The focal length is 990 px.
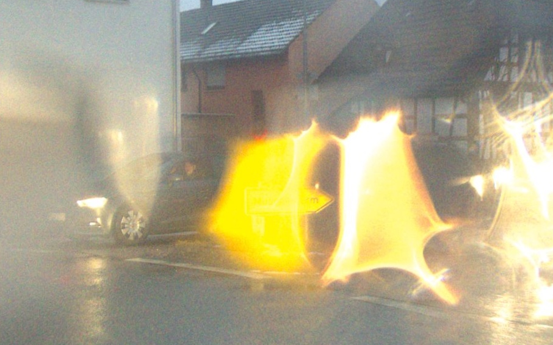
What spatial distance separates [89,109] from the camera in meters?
23.8

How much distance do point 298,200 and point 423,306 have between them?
3.97m

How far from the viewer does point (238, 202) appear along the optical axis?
15.3m

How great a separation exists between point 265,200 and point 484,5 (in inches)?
672

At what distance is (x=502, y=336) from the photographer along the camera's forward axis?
8.19 metres

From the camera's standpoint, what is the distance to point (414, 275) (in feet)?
38.6

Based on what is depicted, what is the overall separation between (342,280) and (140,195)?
16.3 feet

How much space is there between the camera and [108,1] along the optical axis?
24109mm

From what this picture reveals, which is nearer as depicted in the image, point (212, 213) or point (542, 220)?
point (212, 213)

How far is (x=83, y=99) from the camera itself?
2360cm

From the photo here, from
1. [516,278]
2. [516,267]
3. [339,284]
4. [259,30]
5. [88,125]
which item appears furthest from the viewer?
[259,30]

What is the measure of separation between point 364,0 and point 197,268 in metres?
39.8

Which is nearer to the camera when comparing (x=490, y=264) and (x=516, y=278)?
(x=516, y=278)

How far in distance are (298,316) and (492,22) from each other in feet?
67.0

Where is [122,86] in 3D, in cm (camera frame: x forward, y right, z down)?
(2444, -386, -204)

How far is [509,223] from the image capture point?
1858 cm

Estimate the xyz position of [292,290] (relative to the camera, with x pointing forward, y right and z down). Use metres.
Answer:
(10.42, 0.16, 1.17)

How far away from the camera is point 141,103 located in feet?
81.7

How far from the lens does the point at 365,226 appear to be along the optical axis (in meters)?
13.3

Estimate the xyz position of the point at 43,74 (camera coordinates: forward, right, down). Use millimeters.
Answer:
(22781, -5476, -2207)

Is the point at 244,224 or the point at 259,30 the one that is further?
the point at 259,30

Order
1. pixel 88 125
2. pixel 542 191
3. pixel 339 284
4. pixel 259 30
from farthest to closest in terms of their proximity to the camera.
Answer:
pixel 259 30, pixel 88 125, pixel 542 191, pixel 339 284

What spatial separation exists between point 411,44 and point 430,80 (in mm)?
3442
